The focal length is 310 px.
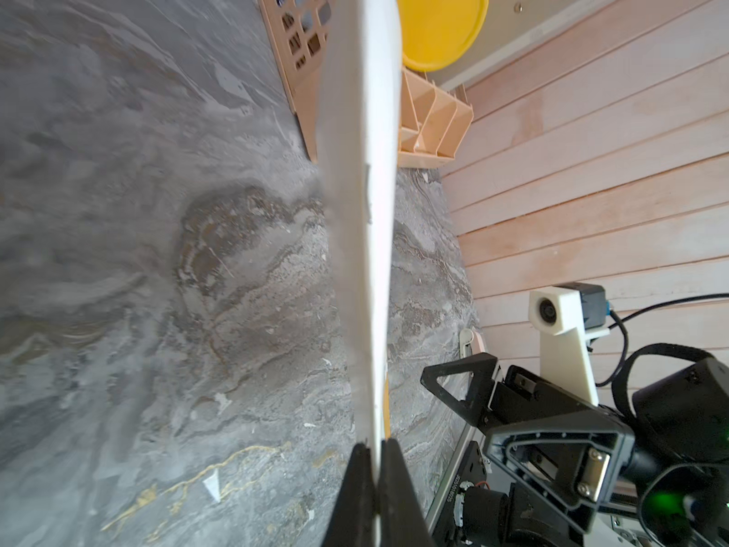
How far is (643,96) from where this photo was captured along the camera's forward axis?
433mm

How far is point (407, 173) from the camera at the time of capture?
491 millimetres

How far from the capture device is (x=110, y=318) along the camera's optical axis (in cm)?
17.8

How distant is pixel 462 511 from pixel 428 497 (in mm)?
76

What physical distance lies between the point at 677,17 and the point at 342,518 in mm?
649

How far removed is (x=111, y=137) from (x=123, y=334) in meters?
0.113

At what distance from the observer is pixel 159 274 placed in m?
0.200

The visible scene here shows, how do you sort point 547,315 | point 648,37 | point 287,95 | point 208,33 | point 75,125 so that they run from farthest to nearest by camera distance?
1. point 648,37
2. point 287,95
3. point 208,33
4. point 547,315
5. point 75,125

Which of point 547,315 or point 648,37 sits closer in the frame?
point 547,315

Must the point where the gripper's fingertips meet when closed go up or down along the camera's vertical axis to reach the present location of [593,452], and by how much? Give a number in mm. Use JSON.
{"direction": "down", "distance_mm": 47}

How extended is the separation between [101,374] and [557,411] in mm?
296

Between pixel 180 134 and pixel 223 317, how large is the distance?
126 mm

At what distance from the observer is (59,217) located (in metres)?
0.170

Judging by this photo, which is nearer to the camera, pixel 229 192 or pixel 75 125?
pixel 75 125

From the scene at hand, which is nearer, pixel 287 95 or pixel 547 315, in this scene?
pixel 547 315

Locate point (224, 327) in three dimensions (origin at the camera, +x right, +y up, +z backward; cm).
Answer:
(-10.0, -3.7, -22.4)

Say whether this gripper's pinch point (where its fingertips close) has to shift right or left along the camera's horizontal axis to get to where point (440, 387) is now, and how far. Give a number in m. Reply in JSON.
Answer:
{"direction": "right", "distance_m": 0.065}

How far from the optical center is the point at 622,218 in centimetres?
48.0

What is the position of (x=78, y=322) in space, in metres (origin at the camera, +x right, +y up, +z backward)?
(-0.152, -0.024, -0.168)

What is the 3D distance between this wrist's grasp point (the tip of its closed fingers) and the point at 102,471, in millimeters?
164

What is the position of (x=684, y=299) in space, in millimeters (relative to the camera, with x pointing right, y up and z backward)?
(493, -37, -451)

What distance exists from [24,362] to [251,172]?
0.582 ft

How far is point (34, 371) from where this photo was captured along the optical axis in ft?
0.502

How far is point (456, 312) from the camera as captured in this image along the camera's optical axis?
0.542m

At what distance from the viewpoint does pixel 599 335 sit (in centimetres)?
22.0

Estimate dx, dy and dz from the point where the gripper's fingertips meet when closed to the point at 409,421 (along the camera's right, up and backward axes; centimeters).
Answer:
(5.3, -12.1, -28.3)

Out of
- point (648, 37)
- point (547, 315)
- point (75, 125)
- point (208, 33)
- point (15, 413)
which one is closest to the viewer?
point (15, 413)
